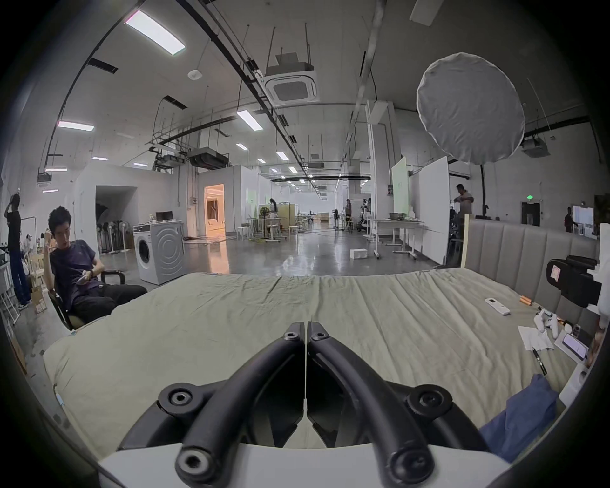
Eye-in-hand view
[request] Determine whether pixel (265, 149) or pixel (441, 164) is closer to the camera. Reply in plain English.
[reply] Pixel (441, 164) is closest.
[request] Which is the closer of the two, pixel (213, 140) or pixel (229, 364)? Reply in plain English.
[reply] Pixel (229, 364), by the look of it.
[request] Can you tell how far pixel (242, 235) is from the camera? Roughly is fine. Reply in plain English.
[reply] That's 6.4 metres.
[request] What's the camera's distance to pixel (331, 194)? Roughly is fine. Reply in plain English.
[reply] Approximately 7.4 metres.
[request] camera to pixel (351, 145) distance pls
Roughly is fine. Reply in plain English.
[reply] Somewhere near 6.7 metres.
